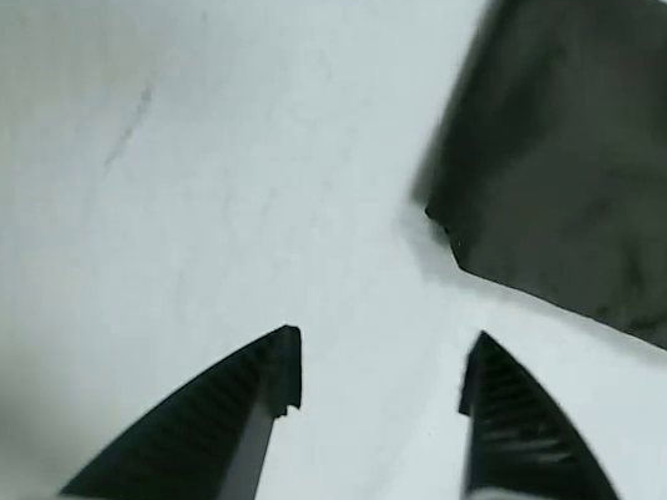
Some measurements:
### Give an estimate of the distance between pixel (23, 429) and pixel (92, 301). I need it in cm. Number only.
7.0

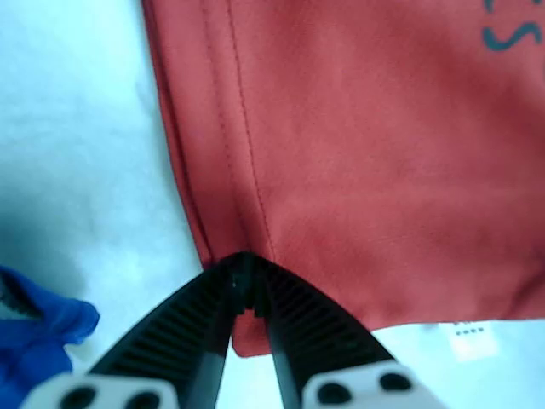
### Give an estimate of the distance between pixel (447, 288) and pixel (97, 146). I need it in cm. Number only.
12.8

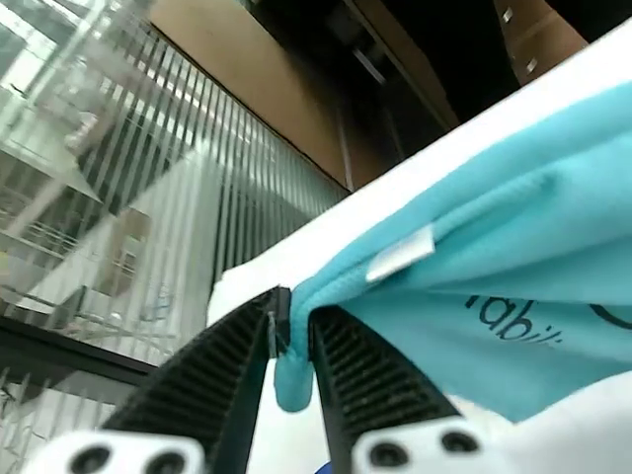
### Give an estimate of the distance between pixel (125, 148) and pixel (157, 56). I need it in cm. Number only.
41.3

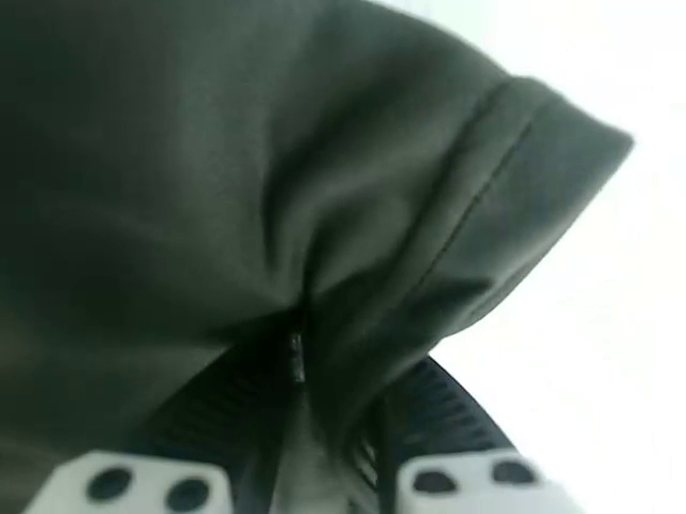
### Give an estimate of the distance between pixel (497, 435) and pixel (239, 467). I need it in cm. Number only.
4.5

